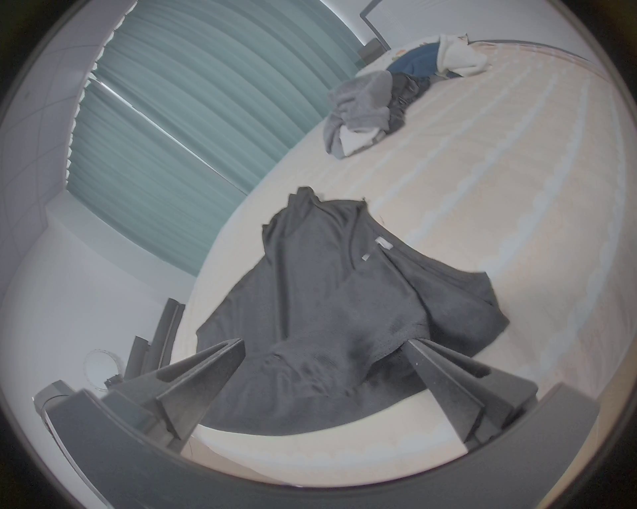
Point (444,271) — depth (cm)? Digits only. 12.3
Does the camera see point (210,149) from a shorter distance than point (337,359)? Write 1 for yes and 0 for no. 0
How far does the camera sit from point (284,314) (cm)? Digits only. 23.0
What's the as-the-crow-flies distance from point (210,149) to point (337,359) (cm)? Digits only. 177.6
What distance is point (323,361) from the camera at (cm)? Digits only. 13.6
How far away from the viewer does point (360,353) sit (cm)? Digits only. 12.1
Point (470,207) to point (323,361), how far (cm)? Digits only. 19.7
